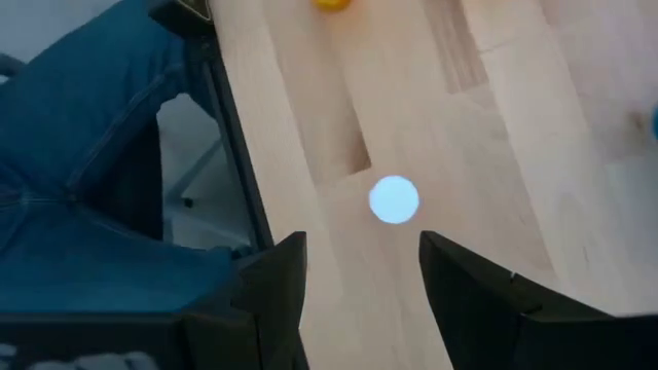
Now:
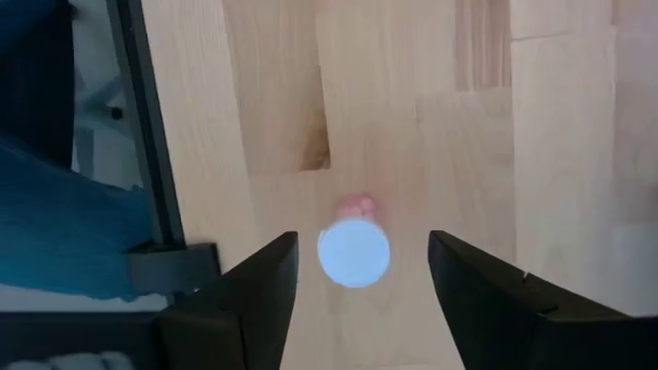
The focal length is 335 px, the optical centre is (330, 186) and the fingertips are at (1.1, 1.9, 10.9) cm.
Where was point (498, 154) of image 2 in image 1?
[494, 131]
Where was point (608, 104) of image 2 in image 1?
[565, 79]
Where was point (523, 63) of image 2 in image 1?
[493, 65]
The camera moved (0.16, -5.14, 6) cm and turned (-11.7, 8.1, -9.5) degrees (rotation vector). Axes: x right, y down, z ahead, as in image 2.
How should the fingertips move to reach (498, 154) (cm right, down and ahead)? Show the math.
Same point in image 1: (494, 131)
Lens distortion: small
With the camera's turn undone = (494, 131) rotated by (11.7, -8.1, 9.5) degrees = (457, 87)
Shift in y = 87 - 154 = -67 px
Pixels from centre = 87 - 186 = -99 px
Depth = (focal length * move down - pixels from centre * move ahead) / shift = (335 * (-5.14) - (-99) * 6) / (-67) = (-1721.9 - (-594)) / (-67) = -1127.9 / (-67) = 16.8 cm
Right of the camera = (x - centre x) * depth / focal length = (498 - 330) * 16.8 / 335 = 8.4 cm
Down from the camera = (y - centre y) * depth / focal length = (154 - 186) * 16.8 / 335 = -1.6 cm
Offset = (right, down, depth) - fingertips = (8.4, -1.6, 16.8) - (1.1, 1.9, 10.9) = (7.3, -3.5, 5.9) cm
Between the fingers? no
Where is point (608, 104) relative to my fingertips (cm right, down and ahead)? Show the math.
Same point in image 1: (565, 79)
Lens distortion: small
With the camera's turn undone = (565, 79) rotated by (11.7, -8.1, 9.5) degrees = (534, 49)
Shift in x = 534 - 608 = -74 px
Pixels from centre = 534 - 330 = 204 px
Depth = (focal length * move right - pixels from centre * move ahead) / shift = (335 * 0.16 - 204 * 6) / (-74) = (53.6 - 1224) / (-74) = -1170.4 / (-74) = 15.8 cm
Right of the camera ~ 13.3 cm
Down from the camera ~ -3.9 cm
Offset = (right, down, depth) - fingertips = (13.3, -3.9, 15.8) - (1.1, 1.9, 10.9) = (12.2, -5.8, 4.9) cm
Between the fingers? no
